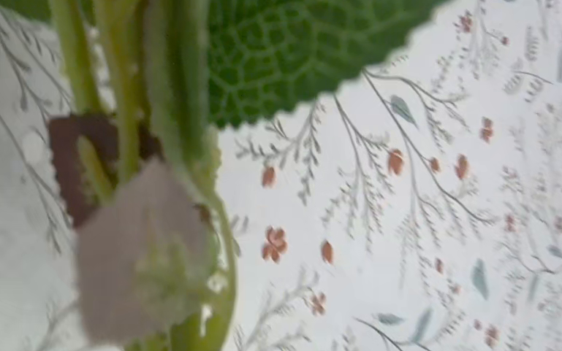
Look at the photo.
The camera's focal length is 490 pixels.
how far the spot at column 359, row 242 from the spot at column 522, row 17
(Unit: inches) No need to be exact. 8 inches
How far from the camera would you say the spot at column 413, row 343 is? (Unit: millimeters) 308 millimeters
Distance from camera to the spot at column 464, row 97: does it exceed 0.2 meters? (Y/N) Y
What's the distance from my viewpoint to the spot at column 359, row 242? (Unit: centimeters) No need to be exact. 27 centimeters
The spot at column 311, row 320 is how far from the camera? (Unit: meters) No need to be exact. 0.25 meters
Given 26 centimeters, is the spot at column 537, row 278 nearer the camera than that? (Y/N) N
